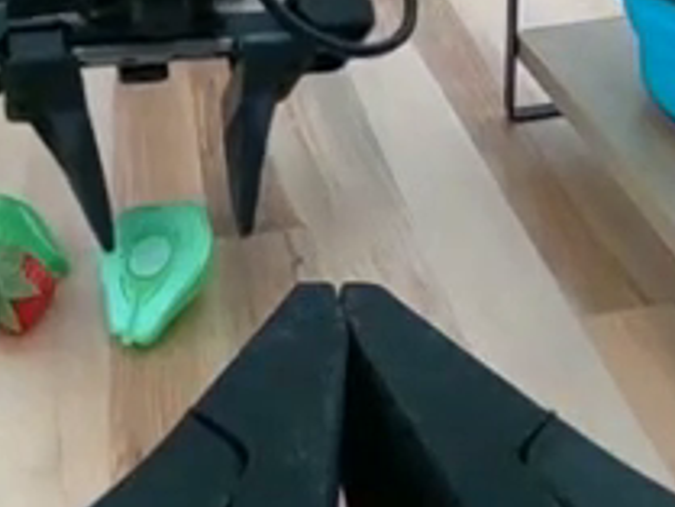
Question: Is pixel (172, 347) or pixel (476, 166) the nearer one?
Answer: Pixel (172, 347) is closer to the camera.

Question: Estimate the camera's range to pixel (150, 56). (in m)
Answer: Close to 0.418 m.

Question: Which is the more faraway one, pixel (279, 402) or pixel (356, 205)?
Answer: It would be pixel (356, 205).

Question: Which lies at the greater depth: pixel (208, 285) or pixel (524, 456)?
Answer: That's pixel (208, 285).

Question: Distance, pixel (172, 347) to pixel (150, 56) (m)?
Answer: Around 0.117 m, point to point.

